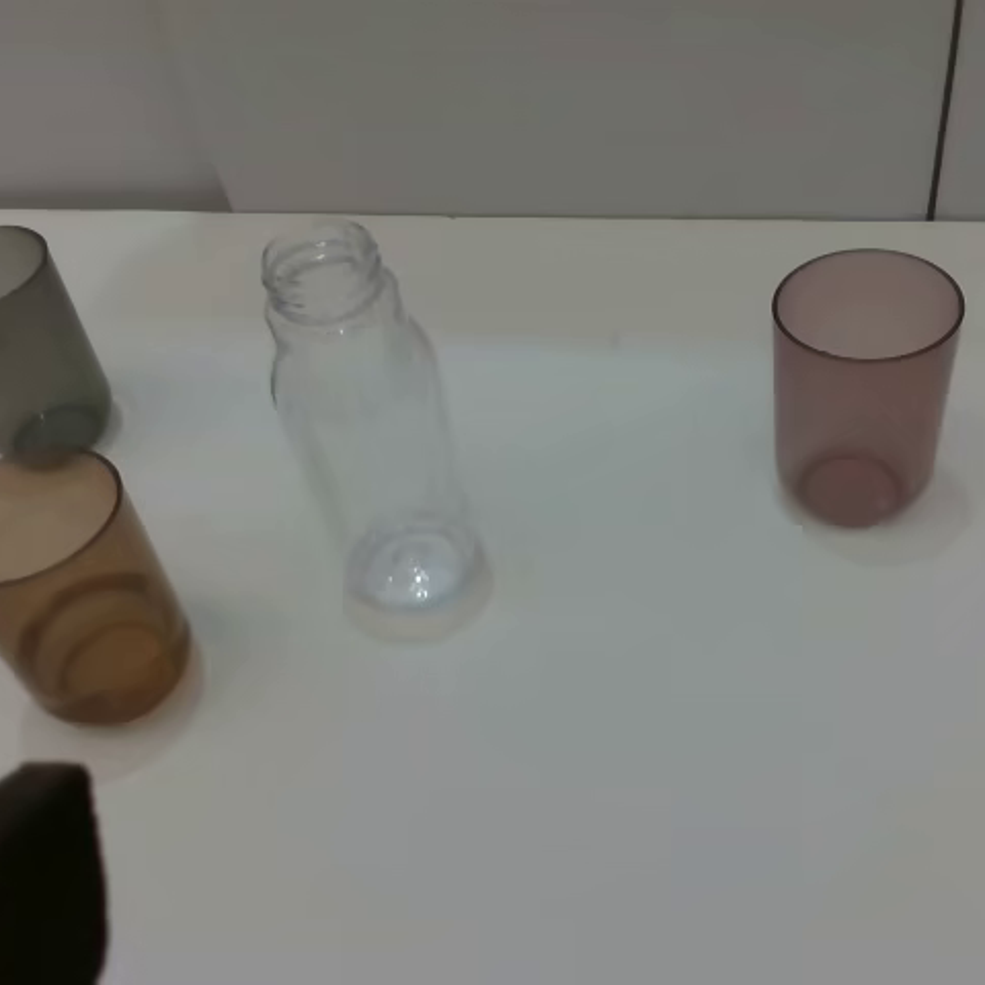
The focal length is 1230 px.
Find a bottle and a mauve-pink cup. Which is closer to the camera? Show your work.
Bottle: pixel (356, 378), depth ≈ 41.8 cm
Mauve-pink cup: pixel (864, 319), depth ≈ 51.2 cm
Depths: 41.8 < 51.2
Closer to the camera: bottle
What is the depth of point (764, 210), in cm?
68.4
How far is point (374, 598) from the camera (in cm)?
50.1
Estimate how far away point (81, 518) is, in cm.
45.8
